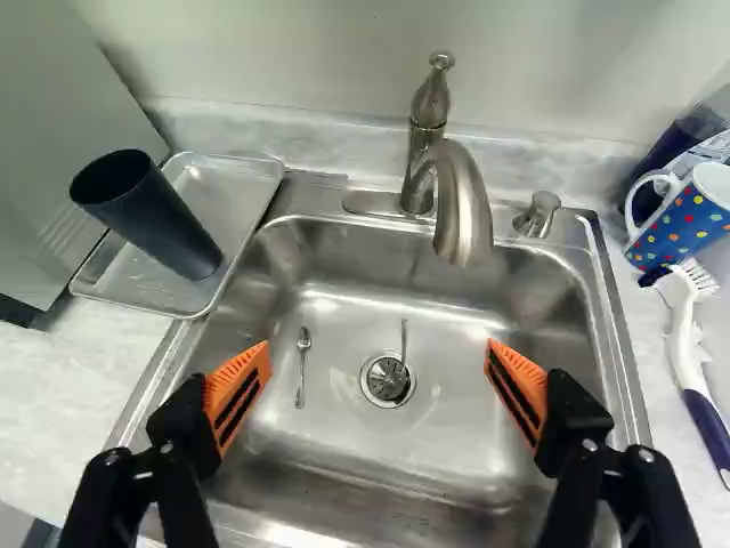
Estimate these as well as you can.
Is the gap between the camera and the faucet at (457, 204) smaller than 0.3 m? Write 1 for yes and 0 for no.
1
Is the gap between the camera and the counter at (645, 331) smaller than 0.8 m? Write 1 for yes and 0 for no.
1
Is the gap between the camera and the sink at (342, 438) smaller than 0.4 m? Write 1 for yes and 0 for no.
0
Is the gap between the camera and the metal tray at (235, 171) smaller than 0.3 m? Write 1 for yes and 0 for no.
0
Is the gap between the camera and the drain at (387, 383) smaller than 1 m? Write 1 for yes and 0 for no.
1
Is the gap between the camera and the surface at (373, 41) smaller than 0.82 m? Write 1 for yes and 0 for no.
1
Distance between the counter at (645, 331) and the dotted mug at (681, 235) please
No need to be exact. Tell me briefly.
Best guess: 0.13 m.
